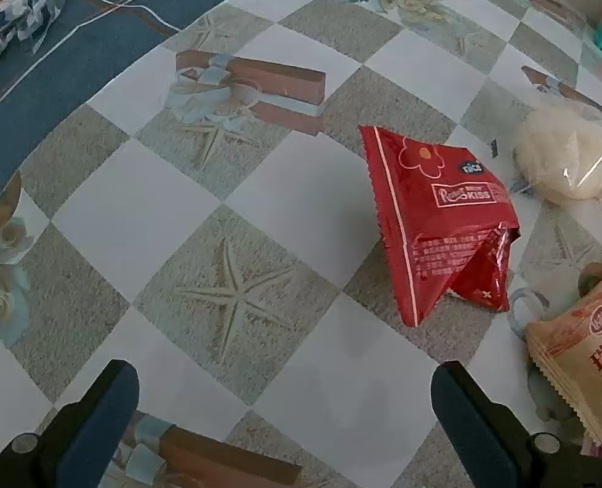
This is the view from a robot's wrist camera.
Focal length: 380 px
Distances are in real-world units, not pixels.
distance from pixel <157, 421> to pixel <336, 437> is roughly 0.07 metres
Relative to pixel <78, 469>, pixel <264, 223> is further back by 0.11 metres.
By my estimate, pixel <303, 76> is 0.20 metres from the camera.
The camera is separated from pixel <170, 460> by 0.13 metres.
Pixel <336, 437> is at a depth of 0.14 metres.
